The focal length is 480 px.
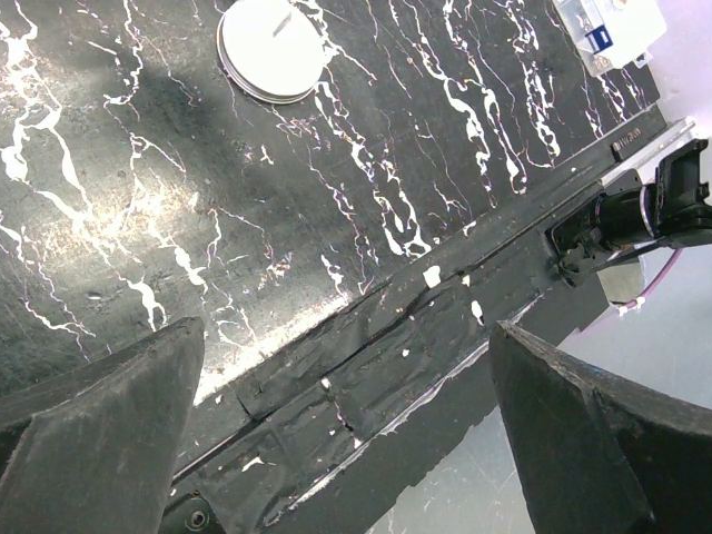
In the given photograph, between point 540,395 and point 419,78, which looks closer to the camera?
point 540,395

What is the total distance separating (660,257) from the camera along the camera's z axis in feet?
2.038

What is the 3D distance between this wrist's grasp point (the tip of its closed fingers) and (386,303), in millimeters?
260

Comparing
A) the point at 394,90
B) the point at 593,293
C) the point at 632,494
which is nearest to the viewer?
the point at 632,494

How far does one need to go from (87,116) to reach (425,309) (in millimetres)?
296

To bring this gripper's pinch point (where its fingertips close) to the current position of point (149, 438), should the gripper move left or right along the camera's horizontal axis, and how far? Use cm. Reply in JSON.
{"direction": "left", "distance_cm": 4.4}

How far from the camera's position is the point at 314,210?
38.0 centimetres

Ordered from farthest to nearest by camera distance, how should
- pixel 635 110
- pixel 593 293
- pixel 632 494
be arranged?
1. pixel 635 110
2. pixel 593 293
3. pixel 632 494

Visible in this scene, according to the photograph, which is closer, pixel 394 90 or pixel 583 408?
pixel 583 408

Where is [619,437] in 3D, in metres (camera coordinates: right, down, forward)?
(0.043, 0.028, 0.078)

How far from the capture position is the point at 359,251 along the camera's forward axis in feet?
1.298

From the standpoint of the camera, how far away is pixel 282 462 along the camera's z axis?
0.341m

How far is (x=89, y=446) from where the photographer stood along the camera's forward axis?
0.085 meters

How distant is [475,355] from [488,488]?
0.389 ft

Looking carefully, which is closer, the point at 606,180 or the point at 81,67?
the point at 81,67

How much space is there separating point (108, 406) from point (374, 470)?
1.039 ft

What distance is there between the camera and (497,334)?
5.67 inches

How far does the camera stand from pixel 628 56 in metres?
0.569

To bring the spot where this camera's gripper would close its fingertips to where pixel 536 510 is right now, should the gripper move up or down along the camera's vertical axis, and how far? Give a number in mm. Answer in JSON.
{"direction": "down", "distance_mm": 38}

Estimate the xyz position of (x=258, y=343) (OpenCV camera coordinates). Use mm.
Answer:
(-70, 55, 343)

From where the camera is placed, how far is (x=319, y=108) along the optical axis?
39.5cm

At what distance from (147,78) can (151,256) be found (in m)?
0.124

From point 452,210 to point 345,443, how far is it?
22.9 cm

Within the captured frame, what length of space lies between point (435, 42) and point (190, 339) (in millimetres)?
431

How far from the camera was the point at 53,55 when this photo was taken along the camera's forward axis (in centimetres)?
30.2

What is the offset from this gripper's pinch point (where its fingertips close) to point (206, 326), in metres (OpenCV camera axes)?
(-0.098, 0.021, 0.177)

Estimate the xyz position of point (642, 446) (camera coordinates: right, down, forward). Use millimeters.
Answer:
(43, 27, 72)
